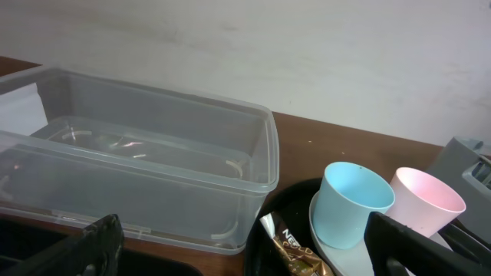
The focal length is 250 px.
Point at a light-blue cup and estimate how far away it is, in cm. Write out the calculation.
Position in the image: (355, 192)
Endpoints: (316, 234), (372, 171)
Span in the image = √((372 − 316)² + (234 − 171)²) = 84 px
True span ≈ 10.2 cm
Distance = focal length × true span / span in the image = 250 × 10.2 / 84 = 30.4 cm
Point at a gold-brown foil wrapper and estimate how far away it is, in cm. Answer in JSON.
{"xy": [304, 263], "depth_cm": 25.1}
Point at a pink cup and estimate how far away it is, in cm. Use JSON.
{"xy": [428, 205], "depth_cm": 27.3}
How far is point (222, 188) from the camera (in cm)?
21.5
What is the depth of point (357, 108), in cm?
63.0
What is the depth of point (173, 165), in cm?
37.1
